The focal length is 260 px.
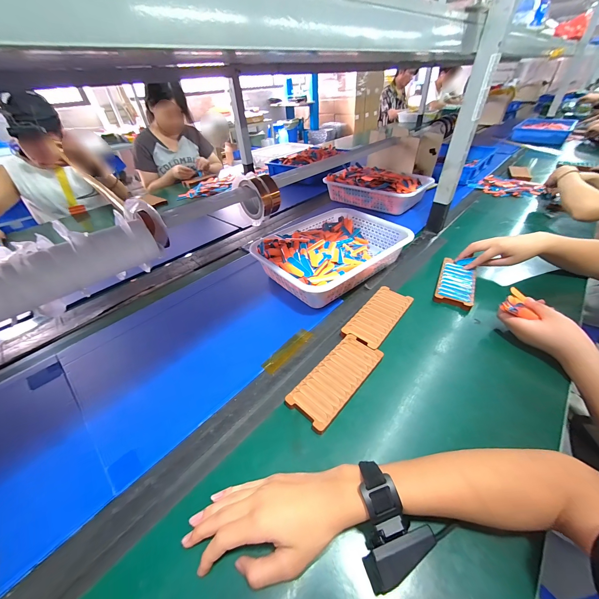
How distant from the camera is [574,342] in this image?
39.4 centimetres

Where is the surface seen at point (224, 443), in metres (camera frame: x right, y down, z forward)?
(-0.104, 0.200, 0.356)

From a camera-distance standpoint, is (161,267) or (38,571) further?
(161,267)

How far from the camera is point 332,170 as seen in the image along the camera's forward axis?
1.051 meters

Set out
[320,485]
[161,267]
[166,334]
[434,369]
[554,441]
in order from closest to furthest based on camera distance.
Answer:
[320,485]
[554,441]
[434,369]
[166,334]
[161,267]

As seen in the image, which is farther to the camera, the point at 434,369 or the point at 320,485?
the point at 434,369

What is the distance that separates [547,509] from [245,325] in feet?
1.593

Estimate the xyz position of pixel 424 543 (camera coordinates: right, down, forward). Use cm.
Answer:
(12.4, 24.0, 25.2)

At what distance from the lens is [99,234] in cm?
44.3

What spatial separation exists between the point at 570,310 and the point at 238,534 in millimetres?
716

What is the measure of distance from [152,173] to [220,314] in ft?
3.776

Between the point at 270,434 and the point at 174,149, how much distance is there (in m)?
1.483

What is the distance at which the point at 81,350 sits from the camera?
492 millimetres

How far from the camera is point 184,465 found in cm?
33.8

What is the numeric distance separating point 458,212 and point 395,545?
0.943 metres

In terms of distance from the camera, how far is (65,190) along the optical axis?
3.284ft

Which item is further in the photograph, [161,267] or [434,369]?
[161,267]

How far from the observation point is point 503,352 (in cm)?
45.5

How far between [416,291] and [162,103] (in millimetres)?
1368

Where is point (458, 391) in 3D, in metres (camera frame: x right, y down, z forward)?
(0.253, 0.146, 0.407)

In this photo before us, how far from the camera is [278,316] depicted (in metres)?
0.558

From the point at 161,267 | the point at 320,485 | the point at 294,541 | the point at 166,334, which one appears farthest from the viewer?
the point at 161,267

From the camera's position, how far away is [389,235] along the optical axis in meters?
0.678
